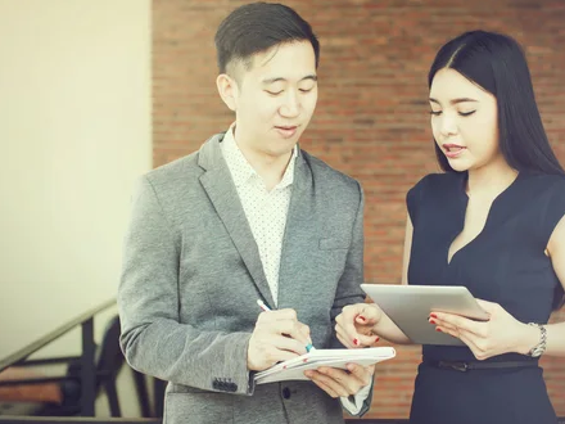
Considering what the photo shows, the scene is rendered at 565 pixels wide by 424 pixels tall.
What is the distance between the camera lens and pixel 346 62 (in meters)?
5.41

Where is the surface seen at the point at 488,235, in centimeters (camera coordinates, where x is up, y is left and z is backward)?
(-5, -45, -179)

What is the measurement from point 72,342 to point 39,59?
6.28 feet

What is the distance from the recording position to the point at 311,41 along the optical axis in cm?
174

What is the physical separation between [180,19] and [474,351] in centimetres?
425

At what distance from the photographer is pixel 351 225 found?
1813 millimetres

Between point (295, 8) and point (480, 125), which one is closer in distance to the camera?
point (480, 125)

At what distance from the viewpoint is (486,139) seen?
177 centimetres

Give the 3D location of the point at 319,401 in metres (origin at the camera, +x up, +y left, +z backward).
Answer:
(-0.40, -0.08, -1.75)

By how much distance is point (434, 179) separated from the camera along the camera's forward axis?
2.00 meters

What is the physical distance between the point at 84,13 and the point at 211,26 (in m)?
0.89

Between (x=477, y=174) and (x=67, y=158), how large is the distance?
4249 mm

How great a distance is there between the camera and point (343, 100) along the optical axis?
543cm

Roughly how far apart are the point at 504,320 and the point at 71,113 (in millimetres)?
4545

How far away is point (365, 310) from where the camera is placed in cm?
171

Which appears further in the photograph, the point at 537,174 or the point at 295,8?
the point at 295,8

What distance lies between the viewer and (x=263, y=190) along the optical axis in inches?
70.0

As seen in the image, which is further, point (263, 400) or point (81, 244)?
point (81, 244)

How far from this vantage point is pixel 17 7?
5.62 meters

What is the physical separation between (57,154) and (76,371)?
1463 mm

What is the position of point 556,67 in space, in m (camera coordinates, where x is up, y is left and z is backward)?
(0.94, -1.79, -5.37)
